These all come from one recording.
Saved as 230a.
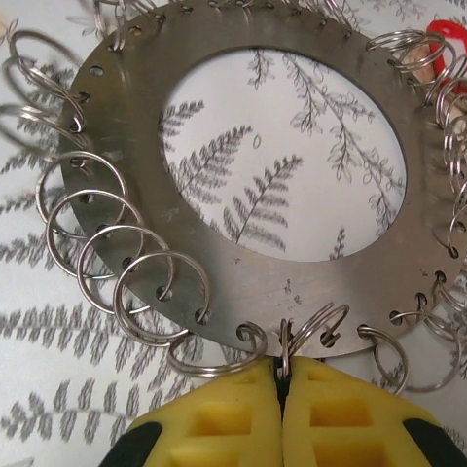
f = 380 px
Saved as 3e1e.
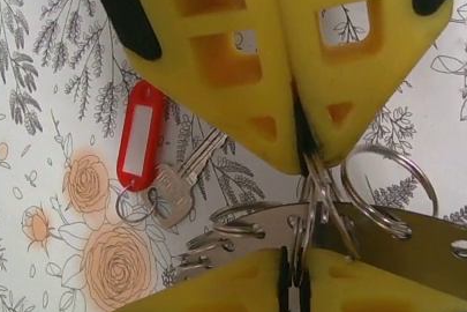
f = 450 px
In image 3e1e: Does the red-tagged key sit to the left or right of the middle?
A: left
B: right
A
